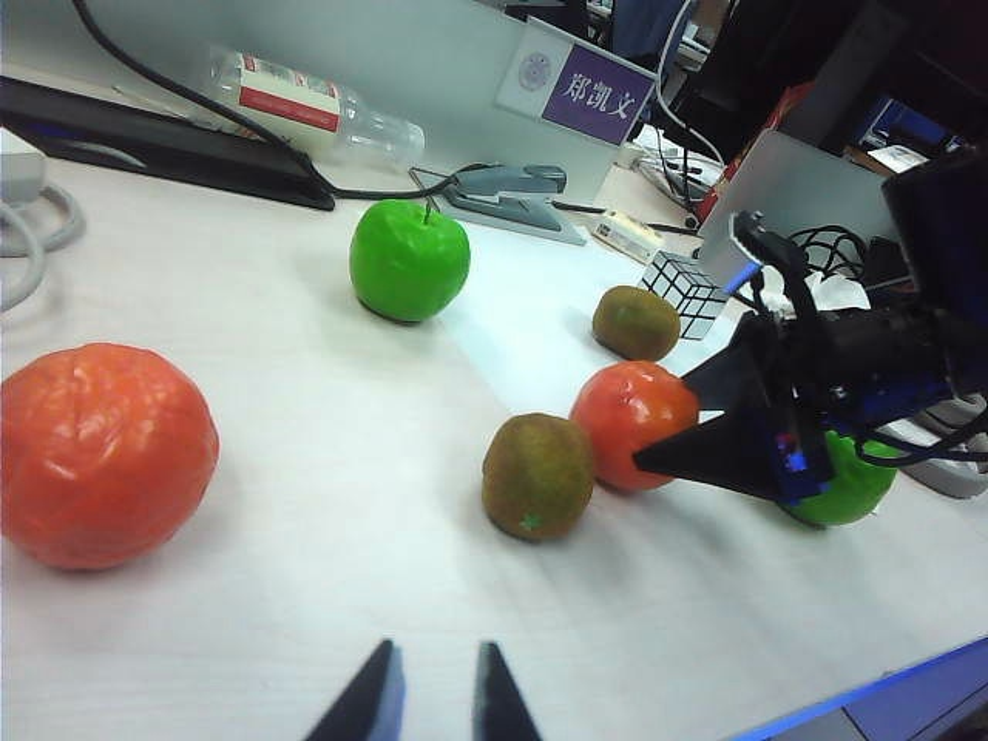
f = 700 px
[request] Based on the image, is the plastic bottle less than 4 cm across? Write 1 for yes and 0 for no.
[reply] 0
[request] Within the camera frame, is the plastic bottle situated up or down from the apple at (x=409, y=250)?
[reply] up
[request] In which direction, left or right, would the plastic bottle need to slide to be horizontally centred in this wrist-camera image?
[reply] right
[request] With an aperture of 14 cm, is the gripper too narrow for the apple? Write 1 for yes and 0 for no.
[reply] 0
